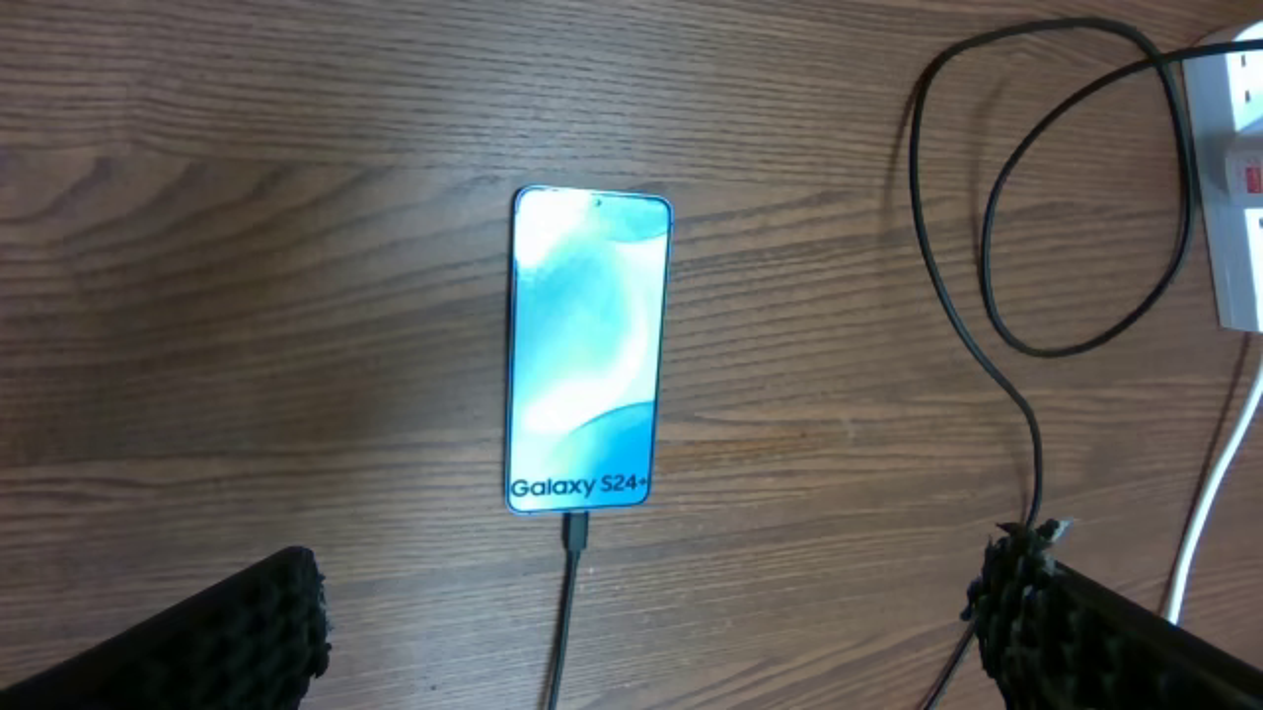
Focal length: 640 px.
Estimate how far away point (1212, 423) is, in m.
0.487
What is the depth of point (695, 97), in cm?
31.1
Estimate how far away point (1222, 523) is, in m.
0.516
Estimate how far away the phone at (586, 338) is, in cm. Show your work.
Physical size ≈ 15.7 cm
Edge pixels: (578, 508), (594, 191)
Size in pixels = √((594 − 578)² + (508 − 191)²) = 317 px
Distance = focal length × physical size / size in pixels = 640 × 15.7 / 317 = 31.7 cm
